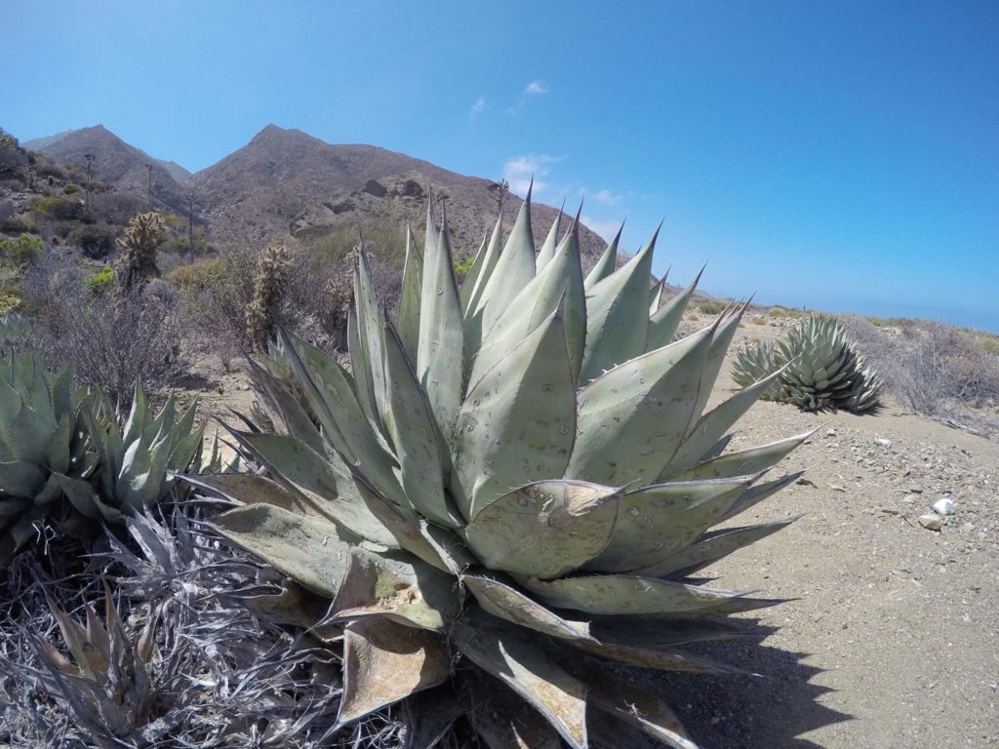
- Measure pixel (84,530) to the agave rosette at (815,369), straight line.
- roughly 3.62 m
- Say how far pixel (23,465) is from pixel (125,492).
- roughly 0.26 m
- Give the depth of the agave rosette at (815,369) relative to the camera.
- roughly 3.80 m
- How far away does pixel (23,465) sit from the point where this was shot?
- roughly 1.77 m
- From this vantage point, how far off is pixel (52,527)?
- roughly 1.79 m
